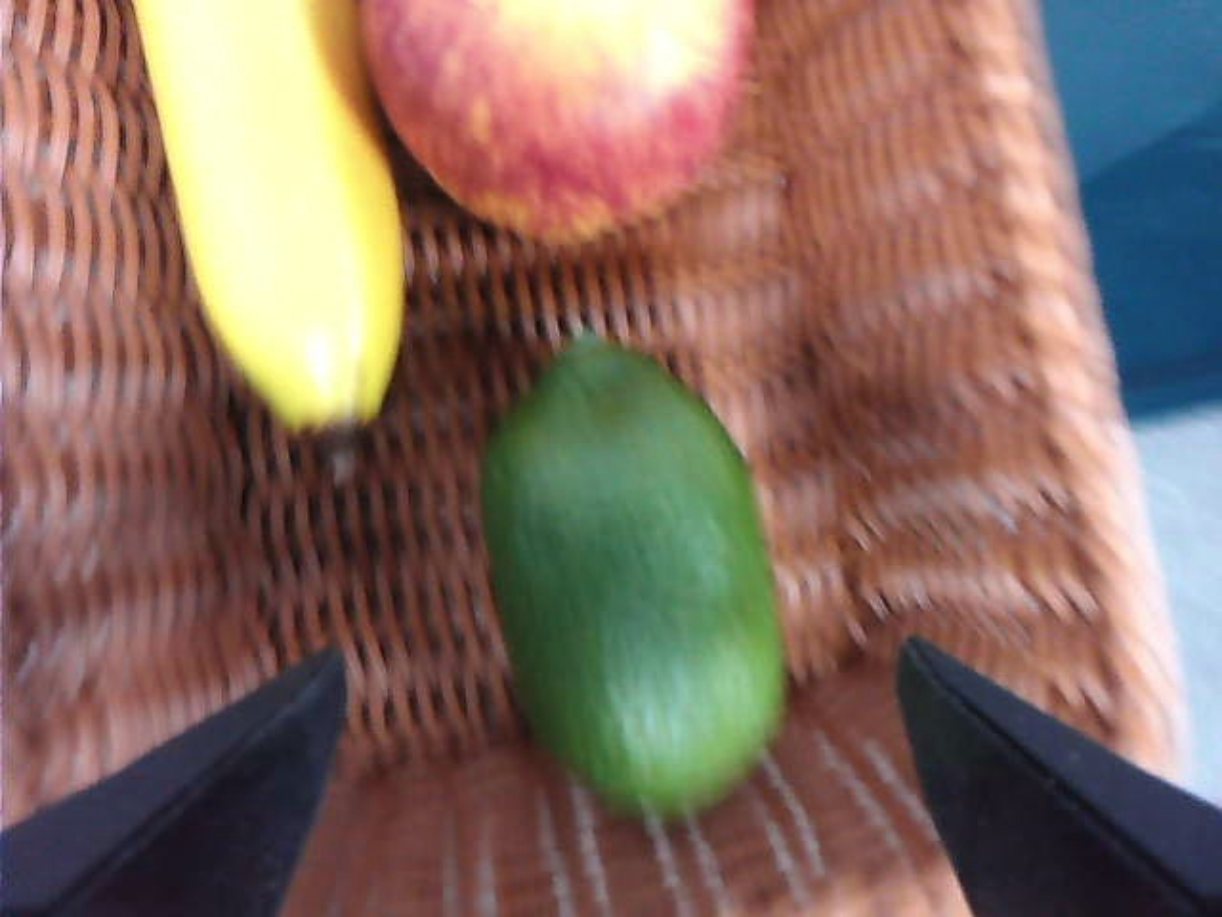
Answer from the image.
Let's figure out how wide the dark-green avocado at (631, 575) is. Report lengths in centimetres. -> 5.0 centimetres
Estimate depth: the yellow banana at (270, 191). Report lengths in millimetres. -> 153 millimetres
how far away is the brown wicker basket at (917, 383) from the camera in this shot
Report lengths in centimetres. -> 17.8 centimetres
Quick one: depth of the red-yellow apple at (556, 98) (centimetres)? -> 14.0 centimetres
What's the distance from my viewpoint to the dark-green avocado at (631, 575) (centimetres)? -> 14.3 centimetres
